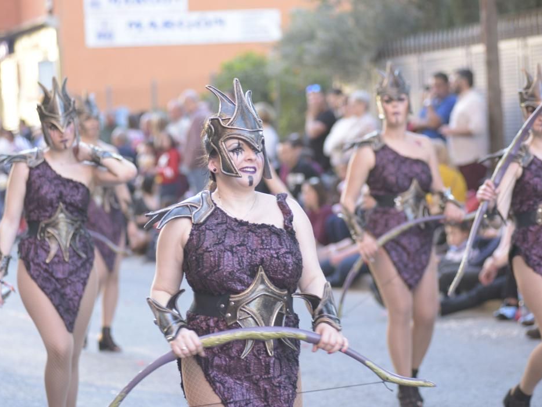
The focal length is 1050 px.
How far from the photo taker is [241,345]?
14.3 feet

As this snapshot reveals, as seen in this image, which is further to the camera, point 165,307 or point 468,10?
point 468,10

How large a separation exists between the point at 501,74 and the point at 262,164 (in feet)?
39.9

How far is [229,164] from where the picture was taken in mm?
4464

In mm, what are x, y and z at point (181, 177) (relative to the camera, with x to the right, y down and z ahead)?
(-1432, -423, 16778)

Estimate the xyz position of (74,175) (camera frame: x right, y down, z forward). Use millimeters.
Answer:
(-1252, -176, 6680)

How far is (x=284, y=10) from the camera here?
33.6m

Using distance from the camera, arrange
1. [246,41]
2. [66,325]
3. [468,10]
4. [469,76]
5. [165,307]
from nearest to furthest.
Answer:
[165,307], [66,325], [469,76], [468,10], [246,41]

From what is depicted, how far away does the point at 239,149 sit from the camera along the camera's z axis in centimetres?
449

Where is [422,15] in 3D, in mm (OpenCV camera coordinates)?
(2833, -3514, 19663)

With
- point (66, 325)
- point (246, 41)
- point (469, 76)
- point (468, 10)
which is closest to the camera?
point (66, 325)

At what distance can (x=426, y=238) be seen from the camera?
733 centimetres

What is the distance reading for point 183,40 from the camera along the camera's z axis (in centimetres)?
2874

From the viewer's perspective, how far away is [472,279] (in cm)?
1061

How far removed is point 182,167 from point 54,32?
18.3 meters

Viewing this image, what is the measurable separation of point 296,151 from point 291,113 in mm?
10260

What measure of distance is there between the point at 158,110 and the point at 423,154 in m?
21.1

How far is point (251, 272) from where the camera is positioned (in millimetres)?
4418

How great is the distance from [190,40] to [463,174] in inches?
658

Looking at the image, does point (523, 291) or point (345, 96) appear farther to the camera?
point (345, 96)

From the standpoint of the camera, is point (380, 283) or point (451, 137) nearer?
point (380, 283)

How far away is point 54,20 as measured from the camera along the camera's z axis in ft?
94.8

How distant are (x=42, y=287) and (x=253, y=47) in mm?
28679
